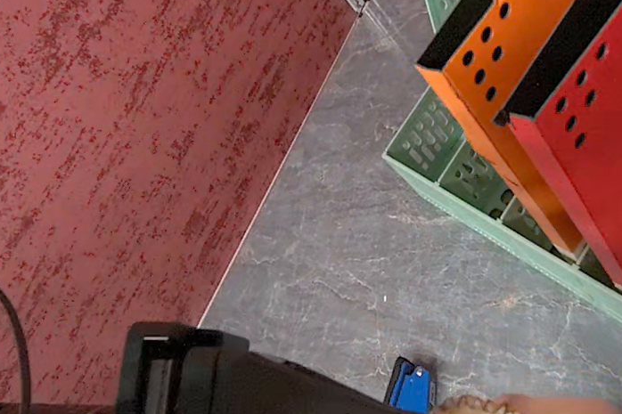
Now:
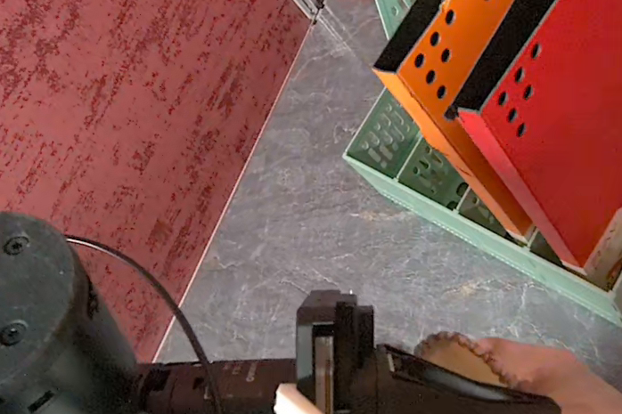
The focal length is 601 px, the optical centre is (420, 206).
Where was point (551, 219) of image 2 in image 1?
[605, 237]
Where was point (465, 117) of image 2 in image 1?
[517, 124]
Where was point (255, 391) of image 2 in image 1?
moved
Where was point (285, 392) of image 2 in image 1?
moved
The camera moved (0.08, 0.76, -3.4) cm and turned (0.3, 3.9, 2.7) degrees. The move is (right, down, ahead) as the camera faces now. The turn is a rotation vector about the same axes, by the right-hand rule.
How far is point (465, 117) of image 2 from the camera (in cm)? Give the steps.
In image 1: (517, 124)
Lens distortion: small, but non-square pixels can throw off triangulation
Depth by eye ≈ 31.1 cm
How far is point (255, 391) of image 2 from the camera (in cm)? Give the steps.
In image 1: it moved, so can't triangulate
Depth by eye ≈ 21.7 cm
